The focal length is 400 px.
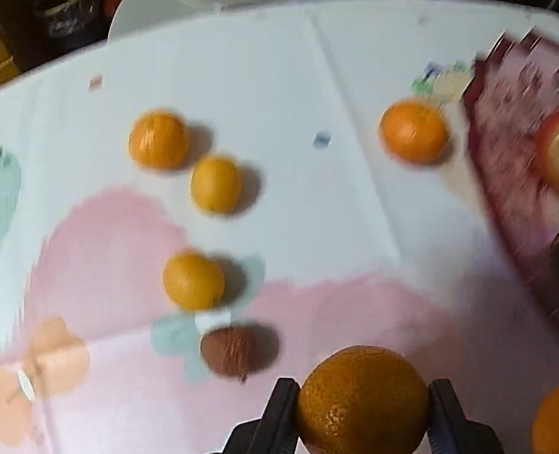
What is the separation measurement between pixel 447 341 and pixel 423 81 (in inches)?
8.05

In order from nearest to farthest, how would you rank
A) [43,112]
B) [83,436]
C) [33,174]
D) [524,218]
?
[83,436] < [524,218] < [33,174] < [43,112]

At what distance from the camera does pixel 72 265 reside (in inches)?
9.40

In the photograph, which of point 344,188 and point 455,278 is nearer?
point 455,278

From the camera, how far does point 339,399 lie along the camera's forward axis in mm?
95

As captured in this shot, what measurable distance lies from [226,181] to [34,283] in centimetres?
15.1

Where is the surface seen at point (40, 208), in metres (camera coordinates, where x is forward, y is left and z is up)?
(0.256, 0.177, 0.021)

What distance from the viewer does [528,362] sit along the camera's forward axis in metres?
0.206

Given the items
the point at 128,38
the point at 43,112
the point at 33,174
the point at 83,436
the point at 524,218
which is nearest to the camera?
the point at 83,436

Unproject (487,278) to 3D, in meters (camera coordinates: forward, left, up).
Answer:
(0.229, -0.132, -0.031)

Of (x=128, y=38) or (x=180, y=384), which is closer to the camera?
(x=180, y=384)

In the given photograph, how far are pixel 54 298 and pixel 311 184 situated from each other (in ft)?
0.607

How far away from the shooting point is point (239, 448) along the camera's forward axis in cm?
8.4

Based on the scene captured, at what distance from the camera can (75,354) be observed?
21.7 centimetres

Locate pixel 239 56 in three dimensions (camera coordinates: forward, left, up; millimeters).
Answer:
(302, 37, 138)

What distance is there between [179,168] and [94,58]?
162 millimetres

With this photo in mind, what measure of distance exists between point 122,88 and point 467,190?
0.275 metres

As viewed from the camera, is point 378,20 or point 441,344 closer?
point 441,344

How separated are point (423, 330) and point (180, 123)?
0.200 metres

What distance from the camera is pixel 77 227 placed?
249mm

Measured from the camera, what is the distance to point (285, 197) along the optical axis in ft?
0.825

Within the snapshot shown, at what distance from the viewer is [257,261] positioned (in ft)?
0.773

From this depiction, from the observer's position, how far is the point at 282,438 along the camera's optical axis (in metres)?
0.089
